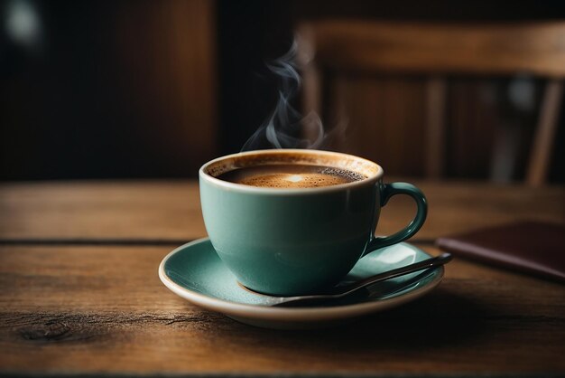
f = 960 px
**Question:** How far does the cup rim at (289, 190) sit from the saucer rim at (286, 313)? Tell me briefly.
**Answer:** Looks like 0.066m.

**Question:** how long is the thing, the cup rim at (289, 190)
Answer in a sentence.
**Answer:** I'd put the cup rim at (289, 190) at 0.100m.

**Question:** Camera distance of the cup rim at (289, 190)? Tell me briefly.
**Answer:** 0.493m.

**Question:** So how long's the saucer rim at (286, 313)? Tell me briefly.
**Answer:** About 0.134m.

